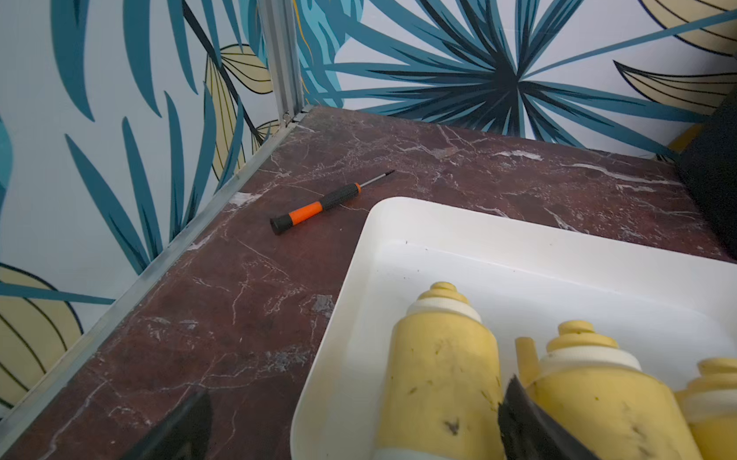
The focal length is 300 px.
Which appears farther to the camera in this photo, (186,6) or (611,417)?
(186,6)

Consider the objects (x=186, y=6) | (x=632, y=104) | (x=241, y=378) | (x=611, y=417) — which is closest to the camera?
(x=611, y=417)

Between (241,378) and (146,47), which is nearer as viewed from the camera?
(241,378)

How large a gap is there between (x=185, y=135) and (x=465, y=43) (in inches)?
13.55

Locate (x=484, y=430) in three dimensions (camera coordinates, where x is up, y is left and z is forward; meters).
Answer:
(-0.061, -0.037, 0.097)

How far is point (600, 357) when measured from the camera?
118 mm

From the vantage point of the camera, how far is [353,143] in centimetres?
37.2

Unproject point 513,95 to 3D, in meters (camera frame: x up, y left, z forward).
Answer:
(0.163, -0.186, 0.394)

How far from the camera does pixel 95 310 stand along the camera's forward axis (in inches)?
9.91

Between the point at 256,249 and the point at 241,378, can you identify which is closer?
the point at 241,378

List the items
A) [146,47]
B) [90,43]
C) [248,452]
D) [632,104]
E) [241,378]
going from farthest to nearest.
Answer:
[632,104] → [146,47] → [90,43] → [241,378] → [248,452]

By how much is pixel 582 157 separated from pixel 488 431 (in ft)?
1.216

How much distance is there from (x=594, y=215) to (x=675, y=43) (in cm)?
19.7

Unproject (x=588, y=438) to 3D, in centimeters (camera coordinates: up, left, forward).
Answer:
(-6.4, -7.2, 10.0)

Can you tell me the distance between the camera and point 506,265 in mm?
249

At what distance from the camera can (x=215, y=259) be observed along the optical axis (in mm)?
246

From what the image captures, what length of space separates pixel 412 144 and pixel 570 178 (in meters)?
0.177

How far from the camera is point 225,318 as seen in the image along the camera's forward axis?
21.1cm

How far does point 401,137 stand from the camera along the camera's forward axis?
1.265ft

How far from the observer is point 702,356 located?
20.6 centimetres

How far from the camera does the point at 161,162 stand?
28.8 centimetres

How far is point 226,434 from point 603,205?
372mm

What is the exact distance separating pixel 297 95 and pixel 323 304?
14.15 inches
